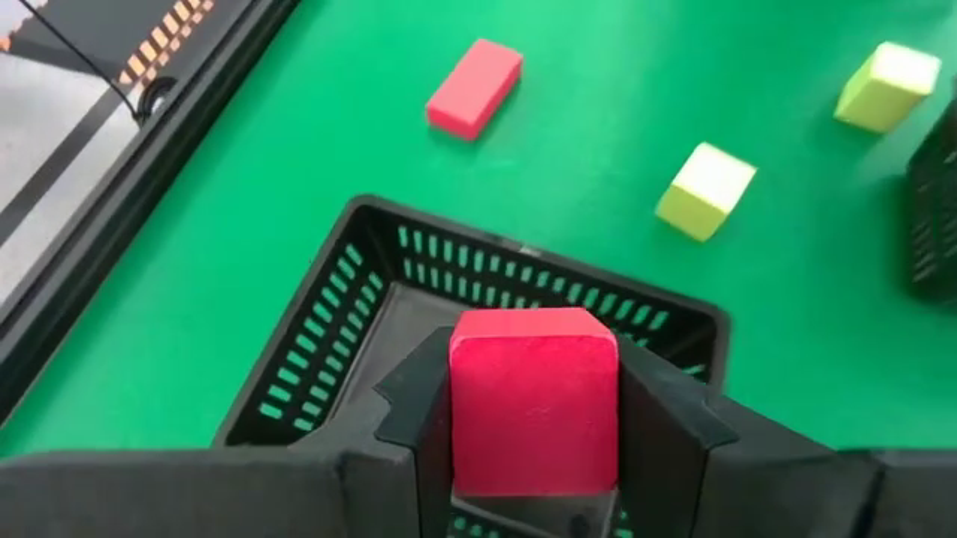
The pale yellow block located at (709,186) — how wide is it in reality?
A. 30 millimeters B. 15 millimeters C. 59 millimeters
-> A
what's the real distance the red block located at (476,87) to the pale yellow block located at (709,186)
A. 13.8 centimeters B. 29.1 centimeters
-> A
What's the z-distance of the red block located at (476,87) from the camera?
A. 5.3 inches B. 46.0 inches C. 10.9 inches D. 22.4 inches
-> C
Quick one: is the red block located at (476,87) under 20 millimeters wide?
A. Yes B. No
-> B
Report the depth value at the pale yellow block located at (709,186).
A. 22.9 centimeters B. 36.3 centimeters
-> A
